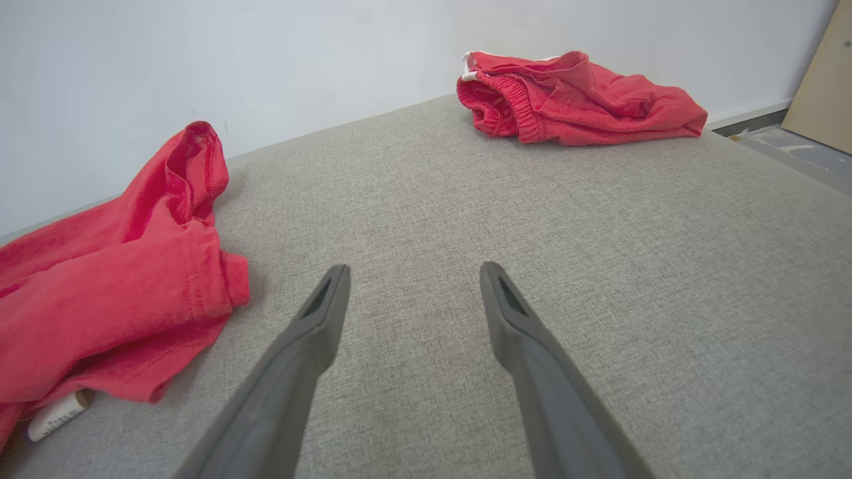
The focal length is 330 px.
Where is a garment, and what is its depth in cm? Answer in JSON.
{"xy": [557, 98], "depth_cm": 23.5}
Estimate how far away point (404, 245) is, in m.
0.20
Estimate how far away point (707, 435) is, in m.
0.11
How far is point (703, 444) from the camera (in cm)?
11.2
